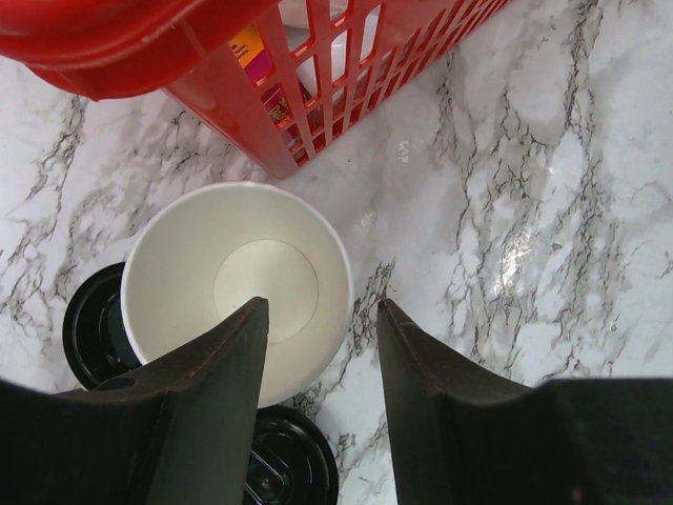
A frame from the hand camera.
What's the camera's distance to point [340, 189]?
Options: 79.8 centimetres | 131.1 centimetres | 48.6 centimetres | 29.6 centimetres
29.6 centimetres
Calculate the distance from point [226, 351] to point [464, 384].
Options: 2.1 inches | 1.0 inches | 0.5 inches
2.1 inches
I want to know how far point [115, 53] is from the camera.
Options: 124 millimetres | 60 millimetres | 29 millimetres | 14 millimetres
60 millimetres
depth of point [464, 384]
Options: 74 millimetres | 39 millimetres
74 millimetres
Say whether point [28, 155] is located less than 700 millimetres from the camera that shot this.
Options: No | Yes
Yes
